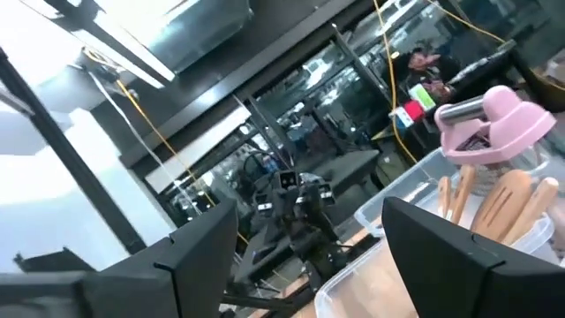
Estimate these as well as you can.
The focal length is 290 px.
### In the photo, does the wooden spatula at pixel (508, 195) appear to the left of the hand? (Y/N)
N.

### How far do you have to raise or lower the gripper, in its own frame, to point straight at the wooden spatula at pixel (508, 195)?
Down by 8.1 centimetres.

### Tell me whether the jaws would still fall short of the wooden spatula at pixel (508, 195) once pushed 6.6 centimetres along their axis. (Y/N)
Y.

